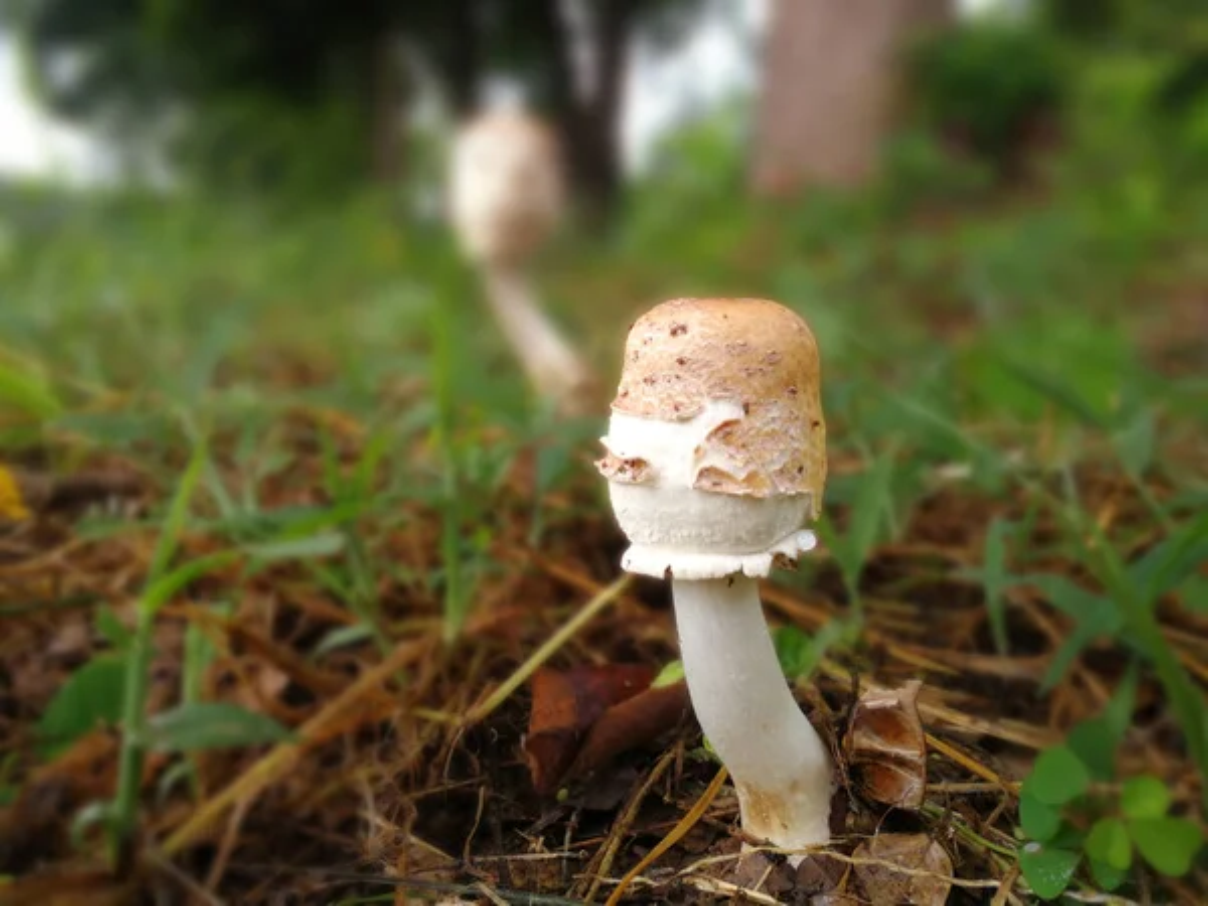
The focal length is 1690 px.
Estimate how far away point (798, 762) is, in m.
0.302
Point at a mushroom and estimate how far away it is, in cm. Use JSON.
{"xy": [725, 528], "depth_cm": 28.5}
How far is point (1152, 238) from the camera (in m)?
0.990
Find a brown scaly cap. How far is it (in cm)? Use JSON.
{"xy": [737, 375], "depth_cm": 28.5}
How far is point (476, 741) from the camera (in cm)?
32.7
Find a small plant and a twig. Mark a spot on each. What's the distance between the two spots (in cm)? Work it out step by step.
Small plant: pixel (1098, 814), depth ≈ 32.7 cm
Twig: pixel (286, 749), depth ≈ 35.2 cm
Gap across the image ≈ 16.2 cm
Depth gap = 35.2 − 32.7 = 2.5 cm
Total distance = √(gap across the image² + depth gap²) = √(16.2² + 2.5²) = 16.4 cm
